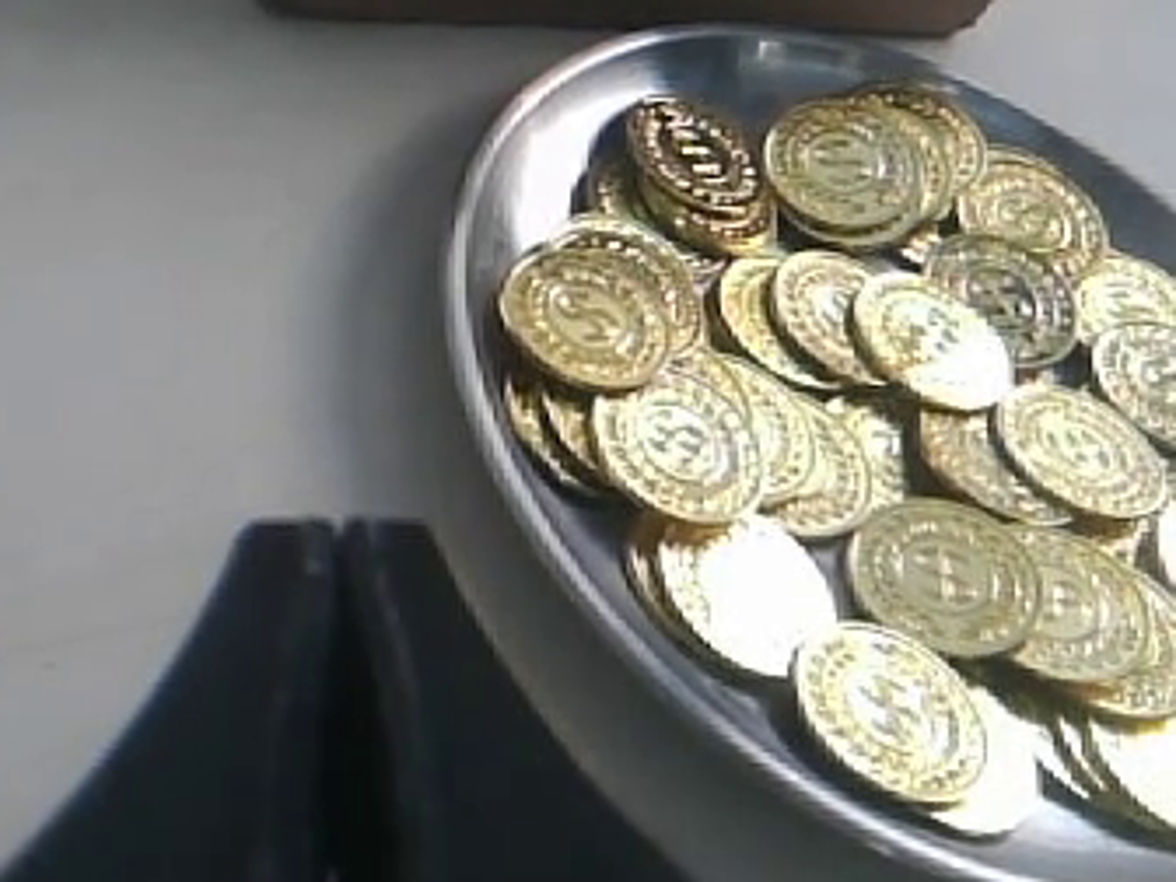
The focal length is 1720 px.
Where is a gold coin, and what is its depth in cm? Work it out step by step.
Location: (890, 712)
Endpoints: (795, 664), (986, 760)
Size in pixels = √((986 − 795)² + (760 − 664)²) = 214 px
Actual size ≈ 3.4 cm
Distance = focal length × actual size ÷ size in pixels = 1720 × 3.4 ÷ 214 = 27.3 cm
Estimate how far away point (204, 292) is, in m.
0.32
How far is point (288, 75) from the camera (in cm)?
36.9
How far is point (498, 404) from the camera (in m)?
0.31
